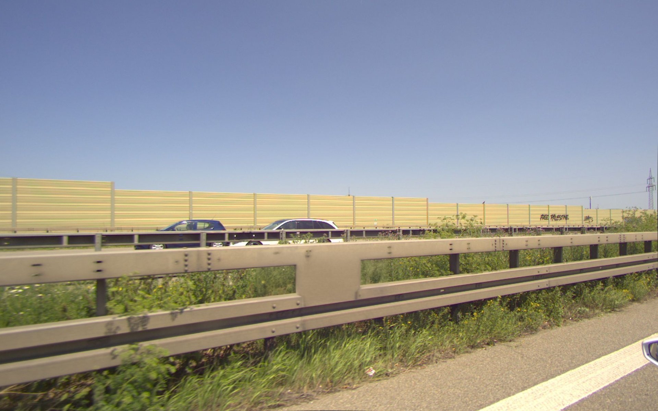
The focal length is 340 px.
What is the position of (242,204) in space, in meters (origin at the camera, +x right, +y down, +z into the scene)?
(-7.30, -0.23, 27.66)

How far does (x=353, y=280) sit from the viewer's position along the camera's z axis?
496 centimetres

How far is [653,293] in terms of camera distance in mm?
6366

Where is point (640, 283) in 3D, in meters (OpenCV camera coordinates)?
(5.75, 1.35, 6.29)

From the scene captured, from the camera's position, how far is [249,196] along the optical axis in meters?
28.0

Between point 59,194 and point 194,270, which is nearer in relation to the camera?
point 194,270

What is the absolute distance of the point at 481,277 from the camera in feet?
13.9

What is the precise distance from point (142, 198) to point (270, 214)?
9.59 m

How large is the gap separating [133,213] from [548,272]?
25316mm

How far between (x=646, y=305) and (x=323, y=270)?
553 cm

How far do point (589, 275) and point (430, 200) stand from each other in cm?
3396

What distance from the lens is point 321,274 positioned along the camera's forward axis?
4386 mm

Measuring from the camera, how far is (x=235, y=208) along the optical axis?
27.4 metres

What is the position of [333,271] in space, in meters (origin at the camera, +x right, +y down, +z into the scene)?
(0.03, 0.84, 4.68)

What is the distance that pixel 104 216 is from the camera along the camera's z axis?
74.9 ft

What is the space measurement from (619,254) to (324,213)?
25629mm

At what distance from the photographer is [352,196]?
109ft

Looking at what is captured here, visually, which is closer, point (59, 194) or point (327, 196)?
point (59, 194)

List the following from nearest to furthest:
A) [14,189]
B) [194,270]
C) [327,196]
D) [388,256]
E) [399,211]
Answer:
1. [194,270]
2. [388,256]
3. [14,189]
4. [327,196]
5. [399,211]

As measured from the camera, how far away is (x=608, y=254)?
667cm

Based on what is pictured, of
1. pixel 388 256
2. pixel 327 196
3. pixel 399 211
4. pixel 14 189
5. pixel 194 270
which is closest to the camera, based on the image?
pixel 194 270

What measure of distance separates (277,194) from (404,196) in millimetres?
14728

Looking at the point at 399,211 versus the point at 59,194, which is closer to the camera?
the point at 59,194
